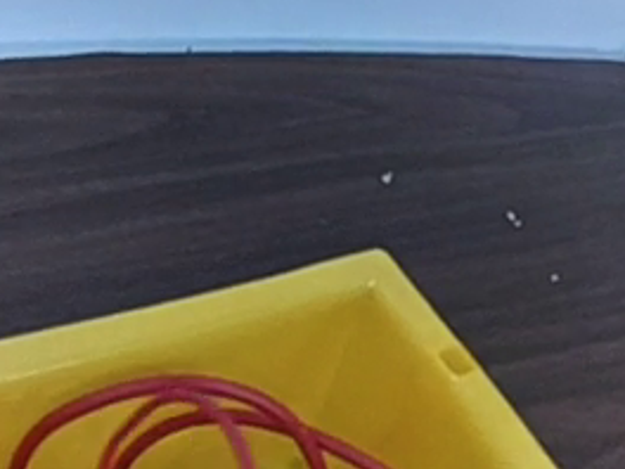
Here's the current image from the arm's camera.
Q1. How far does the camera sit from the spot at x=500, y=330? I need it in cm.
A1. 28.9

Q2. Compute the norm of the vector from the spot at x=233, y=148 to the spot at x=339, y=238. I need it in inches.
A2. 2.4

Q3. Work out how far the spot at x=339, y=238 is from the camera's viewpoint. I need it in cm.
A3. 30.5

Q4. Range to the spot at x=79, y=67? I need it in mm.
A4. 342

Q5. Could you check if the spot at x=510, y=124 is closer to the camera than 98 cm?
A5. Yes

